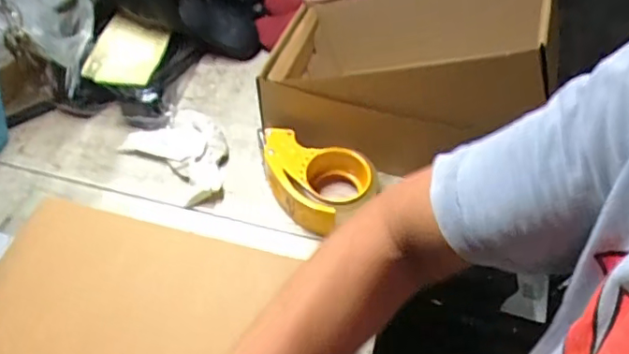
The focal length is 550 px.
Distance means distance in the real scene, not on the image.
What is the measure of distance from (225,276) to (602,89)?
35.6 centimetres

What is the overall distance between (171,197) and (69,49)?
0.747 feet

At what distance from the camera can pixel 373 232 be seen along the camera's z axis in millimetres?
337

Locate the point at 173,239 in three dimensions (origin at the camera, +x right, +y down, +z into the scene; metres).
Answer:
(-0.133, 0.059, 0.522)

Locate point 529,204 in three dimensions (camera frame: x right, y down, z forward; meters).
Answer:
(0.103, 0.013, 0.264)

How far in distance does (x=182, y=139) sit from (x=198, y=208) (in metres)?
0.117

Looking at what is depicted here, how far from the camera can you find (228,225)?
0.674 metres

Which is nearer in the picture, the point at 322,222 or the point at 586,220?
the point at 586,220

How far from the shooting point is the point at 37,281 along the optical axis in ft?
1.607

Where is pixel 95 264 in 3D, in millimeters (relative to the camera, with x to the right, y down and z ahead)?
(-202, 81, 509)

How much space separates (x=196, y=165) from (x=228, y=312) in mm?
271

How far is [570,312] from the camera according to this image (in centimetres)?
26.1

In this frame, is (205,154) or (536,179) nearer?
(536,179)

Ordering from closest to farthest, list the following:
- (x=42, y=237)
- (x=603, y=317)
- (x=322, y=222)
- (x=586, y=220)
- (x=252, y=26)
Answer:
(x=603, y=317)
(x=586, y=220)
(x=42, y=237)
(x=322, y=222)
(x=252, y=26)

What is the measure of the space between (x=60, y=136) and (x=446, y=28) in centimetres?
55.0

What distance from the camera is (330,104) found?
0.656 meters

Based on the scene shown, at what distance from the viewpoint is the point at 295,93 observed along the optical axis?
64.3 cm

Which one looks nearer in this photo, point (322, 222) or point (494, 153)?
point (494, 153)

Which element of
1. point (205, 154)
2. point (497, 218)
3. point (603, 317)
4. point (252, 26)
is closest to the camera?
point (603, 317)

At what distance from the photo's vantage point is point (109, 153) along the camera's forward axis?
2.405 feet

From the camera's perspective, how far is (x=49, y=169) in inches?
27.86

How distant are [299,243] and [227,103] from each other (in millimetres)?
252

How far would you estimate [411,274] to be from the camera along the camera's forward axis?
346 mm
